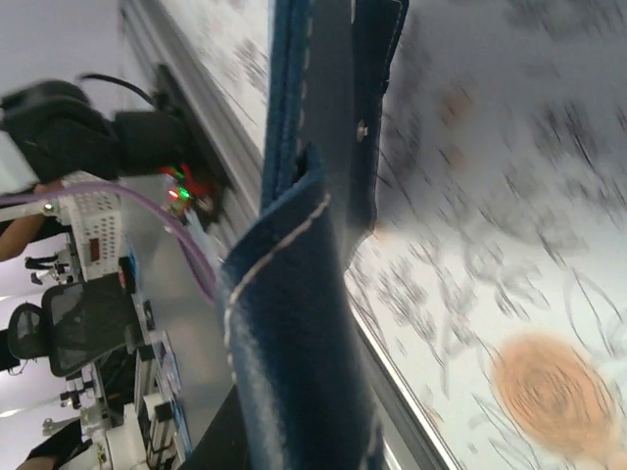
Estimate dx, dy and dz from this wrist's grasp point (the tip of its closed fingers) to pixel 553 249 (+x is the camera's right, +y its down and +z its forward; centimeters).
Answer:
(8.3, -3.0, 4.6)

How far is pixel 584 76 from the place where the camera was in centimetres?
12.7

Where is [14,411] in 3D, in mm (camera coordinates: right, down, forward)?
(-2480, 1468, 3232)

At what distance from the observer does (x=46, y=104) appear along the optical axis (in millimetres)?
304

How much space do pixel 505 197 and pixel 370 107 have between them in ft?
0.21

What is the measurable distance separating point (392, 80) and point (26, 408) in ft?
13.86

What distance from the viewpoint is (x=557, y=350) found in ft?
0.47

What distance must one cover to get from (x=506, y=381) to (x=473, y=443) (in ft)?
0.12

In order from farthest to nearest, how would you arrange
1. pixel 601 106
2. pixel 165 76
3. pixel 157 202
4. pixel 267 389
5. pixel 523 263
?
pixel 157 202 → pixel 165 76 → pixel 523 263 → pixel 601 106 → pixel 267 389

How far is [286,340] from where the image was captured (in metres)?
0.06

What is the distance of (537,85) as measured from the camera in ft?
0.45

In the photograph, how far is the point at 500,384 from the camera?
0.538ft

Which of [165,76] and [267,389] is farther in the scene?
[165,76]

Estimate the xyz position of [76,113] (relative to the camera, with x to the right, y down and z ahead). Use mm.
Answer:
(-188, -97, 317)

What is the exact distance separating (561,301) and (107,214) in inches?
32.63

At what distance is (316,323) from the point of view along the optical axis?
0.06m

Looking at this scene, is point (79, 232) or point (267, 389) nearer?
point (267, 389)

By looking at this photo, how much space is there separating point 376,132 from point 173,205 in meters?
0.29

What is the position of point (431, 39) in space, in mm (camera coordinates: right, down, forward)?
(45, -75, 166)

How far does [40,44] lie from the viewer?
55.1 cm

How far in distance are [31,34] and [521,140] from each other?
0.65m

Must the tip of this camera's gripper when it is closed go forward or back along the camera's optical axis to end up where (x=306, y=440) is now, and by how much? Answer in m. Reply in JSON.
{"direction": "back", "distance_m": 0.038}

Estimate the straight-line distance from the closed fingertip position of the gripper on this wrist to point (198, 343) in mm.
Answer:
415

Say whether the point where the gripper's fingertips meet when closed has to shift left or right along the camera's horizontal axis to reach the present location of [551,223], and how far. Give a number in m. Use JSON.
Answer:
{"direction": "right", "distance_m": 0.082}

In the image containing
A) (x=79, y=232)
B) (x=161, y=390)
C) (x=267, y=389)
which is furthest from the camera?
(x=79, y=232)

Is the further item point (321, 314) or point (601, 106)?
point (601, 106)

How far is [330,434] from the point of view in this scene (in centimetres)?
6.2
